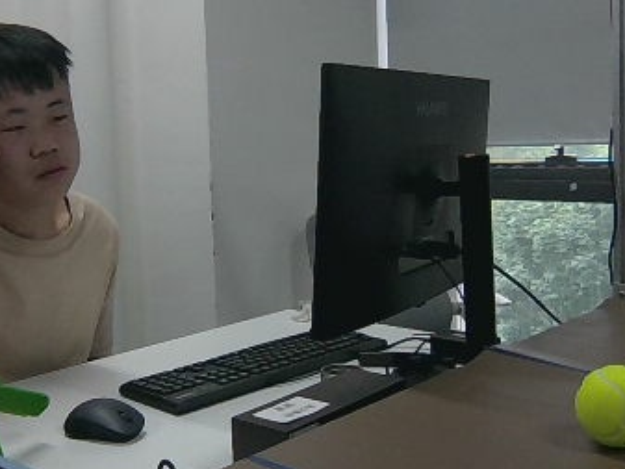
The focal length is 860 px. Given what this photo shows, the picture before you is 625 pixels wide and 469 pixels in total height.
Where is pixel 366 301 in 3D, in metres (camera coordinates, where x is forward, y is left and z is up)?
(1.054, -0.065, -0.081)

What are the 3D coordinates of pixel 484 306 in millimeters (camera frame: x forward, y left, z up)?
(1150, -227, -95)

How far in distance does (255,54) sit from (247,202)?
16.72 inches

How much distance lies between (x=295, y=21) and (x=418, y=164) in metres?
1.53

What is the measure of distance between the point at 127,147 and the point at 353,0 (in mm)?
869

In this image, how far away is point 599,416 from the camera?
0.73 meters

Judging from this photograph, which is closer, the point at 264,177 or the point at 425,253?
the point at 425,253

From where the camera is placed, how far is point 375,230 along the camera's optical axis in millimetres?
1056

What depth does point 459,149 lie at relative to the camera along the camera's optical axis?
4.127 feet

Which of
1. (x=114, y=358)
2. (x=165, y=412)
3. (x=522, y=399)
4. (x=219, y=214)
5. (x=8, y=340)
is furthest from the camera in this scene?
(x=219, y=214)

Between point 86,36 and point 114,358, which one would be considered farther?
point 86,36

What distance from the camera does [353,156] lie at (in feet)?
3.25

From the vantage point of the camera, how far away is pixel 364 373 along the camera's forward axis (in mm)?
1096

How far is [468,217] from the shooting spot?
1142 mm

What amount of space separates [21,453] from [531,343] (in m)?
0.63

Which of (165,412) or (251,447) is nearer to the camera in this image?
(251,447)

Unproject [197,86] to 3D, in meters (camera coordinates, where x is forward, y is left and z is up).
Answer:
(2.330, 0.314, 0.405)

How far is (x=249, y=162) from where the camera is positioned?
8.029 ft

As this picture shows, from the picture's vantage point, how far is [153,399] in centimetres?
119.2

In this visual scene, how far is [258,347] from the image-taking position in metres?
1.42

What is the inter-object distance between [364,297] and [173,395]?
0.32 metres

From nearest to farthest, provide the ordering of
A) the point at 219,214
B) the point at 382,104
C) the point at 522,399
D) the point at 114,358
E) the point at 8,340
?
the point at 522,399, the point at 382,104, the point at 8,340, the point at 114,358, the point at 219,214

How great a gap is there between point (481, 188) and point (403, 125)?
0.14 metres
